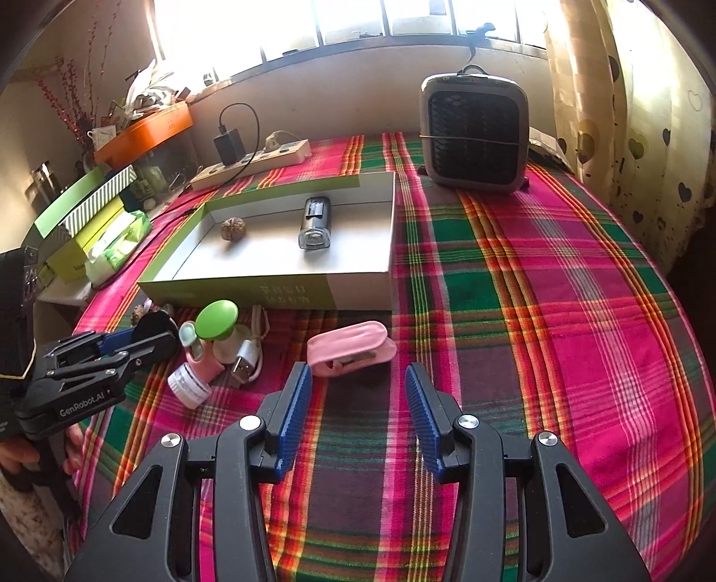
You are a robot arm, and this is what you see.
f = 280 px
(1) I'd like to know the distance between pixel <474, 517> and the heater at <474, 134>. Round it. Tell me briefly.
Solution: I get 0.29 m.
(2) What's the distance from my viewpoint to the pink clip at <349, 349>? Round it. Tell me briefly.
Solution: Looks like 0.14 m.
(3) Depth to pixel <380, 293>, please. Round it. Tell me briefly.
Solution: The camera is 0.17 m from pixel <380, 293>.
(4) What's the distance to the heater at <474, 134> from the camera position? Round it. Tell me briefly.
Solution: 0.22 m from the camera.
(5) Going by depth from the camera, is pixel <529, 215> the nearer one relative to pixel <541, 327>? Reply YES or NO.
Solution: NO.
